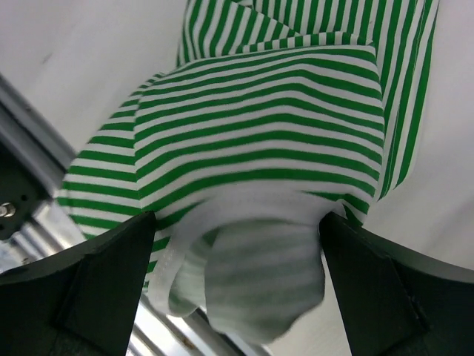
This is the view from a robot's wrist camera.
gripper approach offset of the striped cloth located at (295, 96): 4.7 centimetres
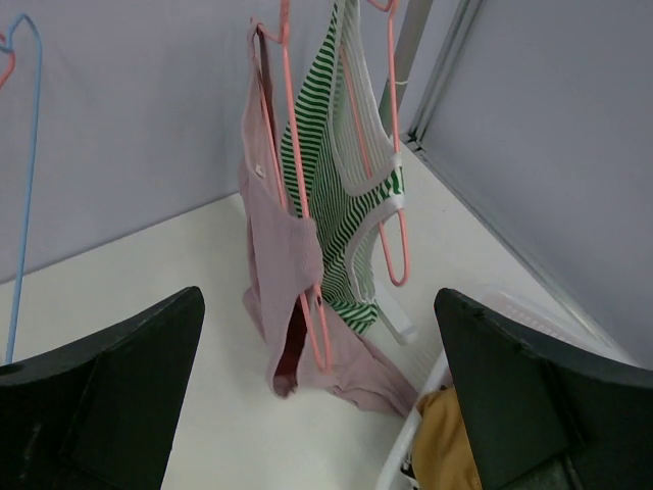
gripper approach offset of the brown cloth located at (443, 459): 1.8 centimetres
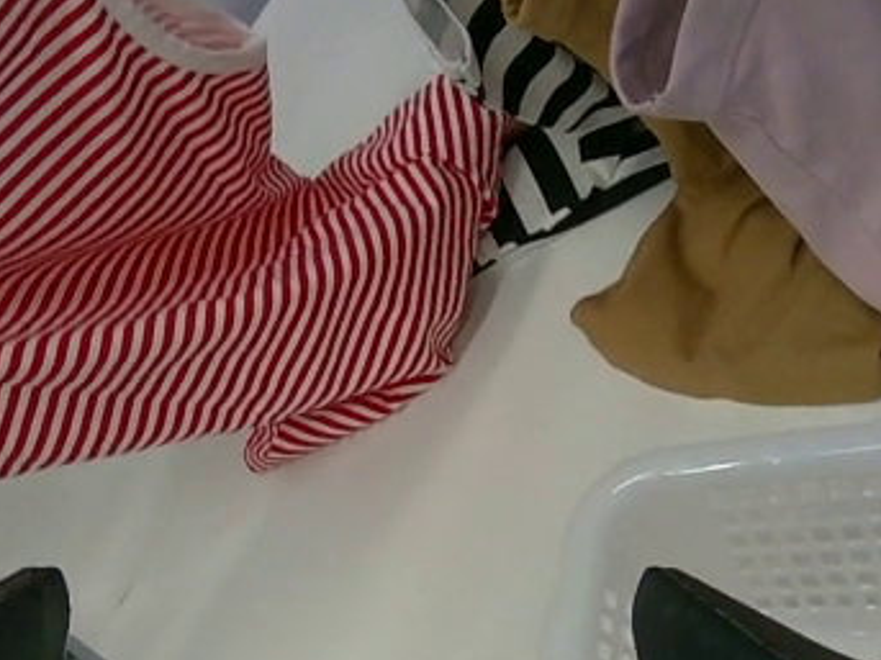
gripper approach offset of the brown cloth located at (723, 309): 28.7 centimetres
